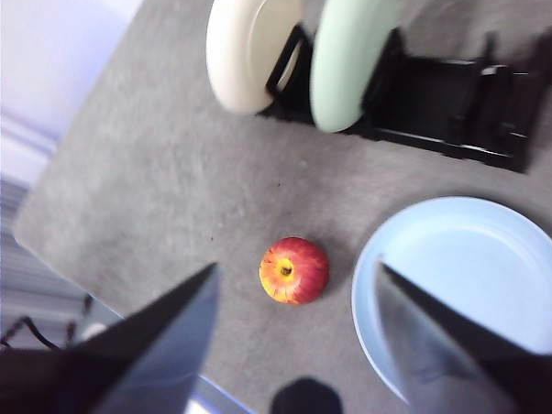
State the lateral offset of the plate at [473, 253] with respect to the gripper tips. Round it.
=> 0.17 m to the right.
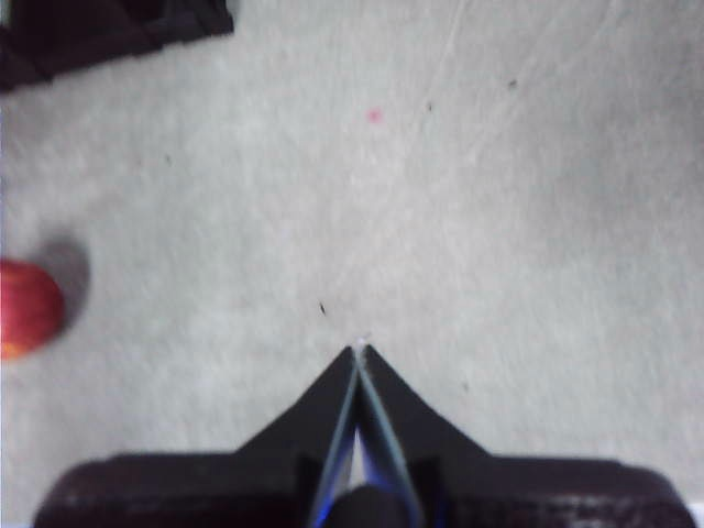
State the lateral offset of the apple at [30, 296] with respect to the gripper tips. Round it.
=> 0.23 m to the left.
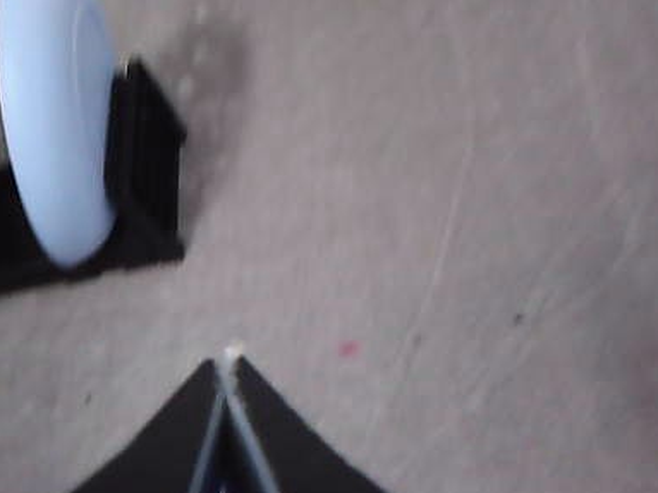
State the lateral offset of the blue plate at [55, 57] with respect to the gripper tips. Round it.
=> 0.08 m to the left.
